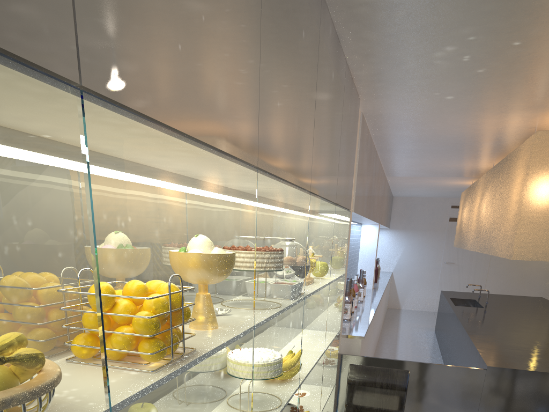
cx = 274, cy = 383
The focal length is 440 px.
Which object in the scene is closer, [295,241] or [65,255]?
[65,255]

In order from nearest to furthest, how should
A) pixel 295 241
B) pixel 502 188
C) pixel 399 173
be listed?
1. pixel 295 241
2. pixel 502 188
3. pixel 399 173

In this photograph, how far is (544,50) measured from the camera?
1005 mm

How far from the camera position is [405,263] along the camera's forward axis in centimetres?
506

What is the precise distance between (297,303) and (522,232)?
3.72 ft

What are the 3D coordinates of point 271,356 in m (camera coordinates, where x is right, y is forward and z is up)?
(-0.01, 0.77, 0.05)

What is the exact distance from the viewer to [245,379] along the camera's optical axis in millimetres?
647

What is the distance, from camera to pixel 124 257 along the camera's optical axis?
0.33 meters

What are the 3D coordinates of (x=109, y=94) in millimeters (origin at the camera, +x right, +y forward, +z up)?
(-110, 294, 192)

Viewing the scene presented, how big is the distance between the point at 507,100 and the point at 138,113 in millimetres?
1483

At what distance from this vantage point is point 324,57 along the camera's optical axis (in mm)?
873

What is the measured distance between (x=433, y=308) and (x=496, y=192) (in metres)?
3.17

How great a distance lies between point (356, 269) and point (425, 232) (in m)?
2.13

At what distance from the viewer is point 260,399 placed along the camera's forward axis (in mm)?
737

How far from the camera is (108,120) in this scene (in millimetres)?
296

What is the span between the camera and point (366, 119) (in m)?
1.67

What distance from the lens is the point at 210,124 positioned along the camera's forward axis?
0.44 meters

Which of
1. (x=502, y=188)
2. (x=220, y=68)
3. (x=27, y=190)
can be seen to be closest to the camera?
(x=27, y=190)

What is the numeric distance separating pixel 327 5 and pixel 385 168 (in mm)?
2192

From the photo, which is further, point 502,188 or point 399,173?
point 399,173

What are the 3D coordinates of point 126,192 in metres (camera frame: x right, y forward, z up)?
(-0.11, 0.32, 0.14)

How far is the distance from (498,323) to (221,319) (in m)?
2.37

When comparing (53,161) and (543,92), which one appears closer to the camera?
(53,161)
